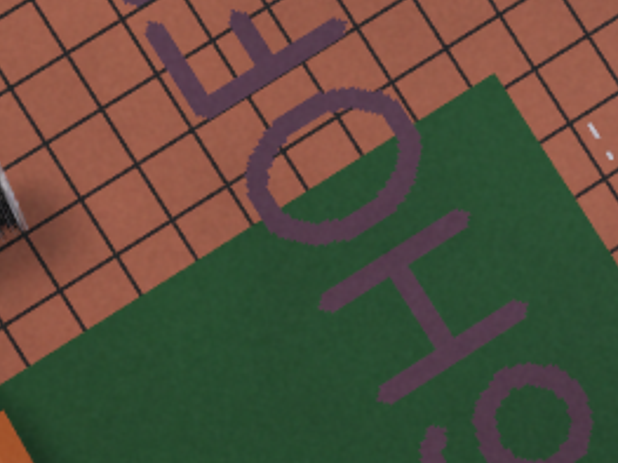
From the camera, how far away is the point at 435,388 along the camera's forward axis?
0.150 metres

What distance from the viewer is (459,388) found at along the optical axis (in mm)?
151

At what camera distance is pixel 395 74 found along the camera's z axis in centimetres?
15.3

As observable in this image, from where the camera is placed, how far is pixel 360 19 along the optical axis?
15.3 cm

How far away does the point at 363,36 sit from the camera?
0.153m

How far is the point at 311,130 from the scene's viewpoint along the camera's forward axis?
0.151 m
